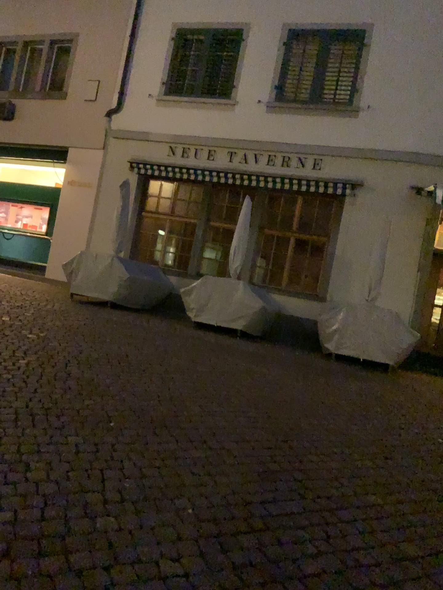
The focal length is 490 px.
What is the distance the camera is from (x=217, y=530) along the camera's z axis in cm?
230

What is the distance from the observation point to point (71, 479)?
2504 millimetres

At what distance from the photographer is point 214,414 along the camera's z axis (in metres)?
3.92

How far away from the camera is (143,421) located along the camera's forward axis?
3.49 m

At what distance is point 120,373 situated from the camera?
452cm

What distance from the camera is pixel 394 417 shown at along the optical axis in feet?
15.5

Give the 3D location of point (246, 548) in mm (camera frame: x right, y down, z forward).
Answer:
(117, 1163, 2195)

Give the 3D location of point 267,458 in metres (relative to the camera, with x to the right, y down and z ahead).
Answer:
(0.31, 1.12, 3.23)

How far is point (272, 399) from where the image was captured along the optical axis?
4.64 meters

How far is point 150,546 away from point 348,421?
264 cm

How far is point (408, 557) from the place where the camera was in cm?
236

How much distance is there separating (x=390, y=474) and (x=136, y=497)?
1796 millimetres

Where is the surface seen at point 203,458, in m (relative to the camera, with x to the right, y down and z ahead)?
(-0.11, 1.06, 3.06)

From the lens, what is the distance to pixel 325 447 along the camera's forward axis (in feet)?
11.9

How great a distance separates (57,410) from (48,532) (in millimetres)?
1393

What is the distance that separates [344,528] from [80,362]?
288cm
